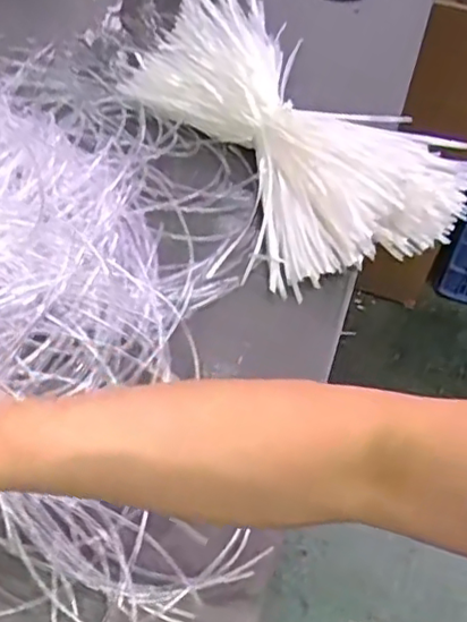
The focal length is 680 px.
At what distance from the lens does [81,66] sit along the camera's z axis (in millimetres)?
845

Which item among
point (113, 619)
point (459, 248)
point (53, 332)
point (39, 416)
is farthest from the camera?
point (459, 248)

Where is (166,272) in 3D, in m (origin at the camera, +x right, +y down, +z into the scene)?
(-0.067, -0.038, 0.677)

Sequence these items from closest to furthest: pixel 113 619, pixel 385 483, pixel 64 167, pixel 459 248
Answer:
pixel 385 483
pixel 113 619
pixel 64 167
pixel 459 248

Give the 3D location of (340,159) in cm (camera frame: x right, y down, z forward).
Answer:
(10.7, -15.2, 68.9)

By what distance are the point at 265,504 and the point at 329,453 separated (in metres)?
0.046

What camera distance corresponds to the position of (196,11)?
80.8cm

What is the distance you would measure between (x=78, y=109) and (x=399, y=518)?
24.71 inches

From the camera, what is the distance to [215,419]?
13.18 inches

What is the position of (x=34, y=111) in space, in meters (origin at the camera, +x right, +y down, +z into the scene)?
(-0.225, -0.225, 0.772)

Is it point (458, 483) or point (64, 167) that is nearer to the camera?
point (458, 483)

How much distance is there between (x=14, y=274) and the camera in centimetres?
55.4

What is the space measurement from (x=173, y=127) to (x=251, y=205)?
0.456ft

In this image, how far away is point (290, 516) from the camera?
0.359 meters

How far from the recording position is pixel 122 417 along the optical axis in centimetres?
32.4

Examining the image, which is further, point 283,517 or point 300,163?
point 300,163

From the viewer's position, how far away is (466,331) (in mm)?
1619

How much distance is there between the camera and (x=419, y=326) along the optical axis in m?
1.627

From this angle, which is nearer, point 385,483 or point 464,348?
point 385,483

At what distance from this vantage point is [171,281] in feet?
2.183

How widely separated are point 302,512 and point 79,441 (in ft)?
0.416

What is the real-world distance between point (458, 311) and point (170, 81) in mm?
1074

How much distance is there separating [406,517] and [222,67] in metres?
0.596
